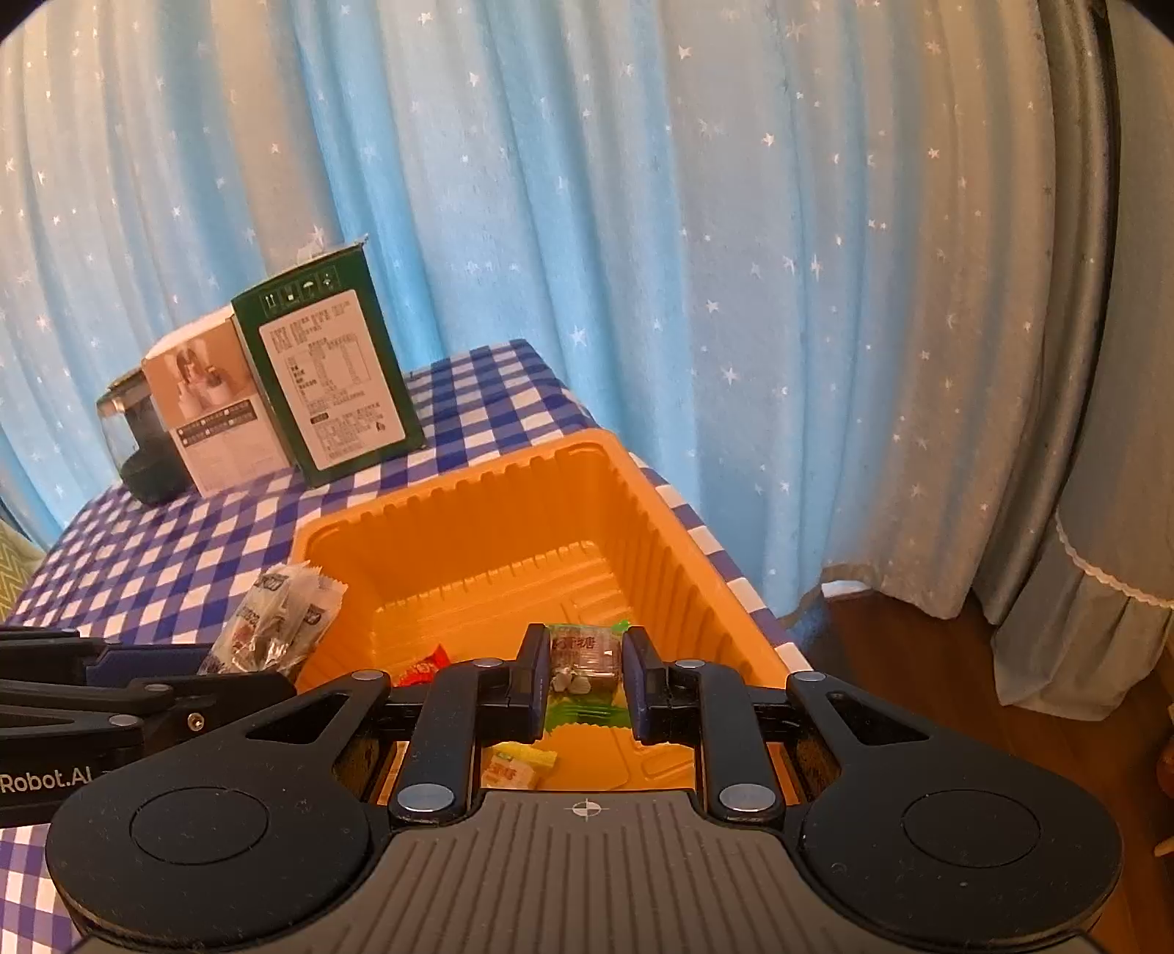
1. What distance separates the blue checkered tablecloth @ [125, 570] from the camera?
0.433 m
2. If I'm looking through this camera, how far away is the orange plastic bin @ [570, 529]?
0.353 m
